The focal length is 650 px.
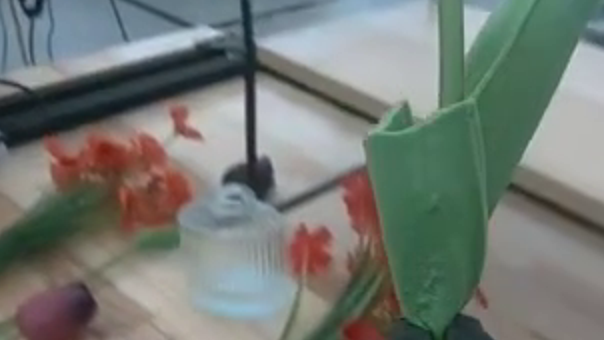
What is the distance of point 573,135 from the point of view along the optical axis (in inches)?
13.37

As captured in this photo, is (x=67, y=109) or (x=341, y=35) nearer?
(x=341, y=35)

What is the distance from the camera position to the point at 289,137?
0.659 m

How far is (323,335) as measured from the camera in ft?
1.259

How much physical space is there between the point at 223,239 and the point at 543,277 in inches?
9.33

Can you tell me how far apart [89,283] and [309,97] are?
35.5cm

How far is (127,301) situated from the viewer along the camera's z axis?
0.449 m

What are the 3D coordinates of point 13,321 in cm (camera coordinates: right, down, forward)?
(-18.5, 9.8, 43.2)

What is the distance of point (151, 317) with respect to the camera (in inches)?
17.11

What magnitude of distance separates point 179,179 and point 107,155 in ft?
0.189

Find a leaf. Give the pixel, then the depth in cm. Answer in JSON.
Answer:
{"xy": [531, 31], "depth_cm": 11.0}

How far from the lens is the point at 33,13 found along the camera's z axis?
1559 millimetres

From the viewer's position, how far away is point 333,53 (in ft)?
1.450

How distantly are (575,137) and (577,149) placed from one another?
0.53 inches

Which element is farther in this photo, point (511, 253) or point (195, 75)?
point (195, 75)

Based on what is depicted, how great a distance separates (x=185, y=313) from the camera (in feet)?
1.436

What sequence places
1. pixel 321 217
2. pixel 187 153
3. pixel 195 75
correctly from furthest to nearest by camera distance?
pixel 195 75, pixel 187 153, pixel 321 217

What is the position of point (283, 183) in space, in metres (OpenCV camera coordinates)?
(-0.015, 0.013, 0.582)
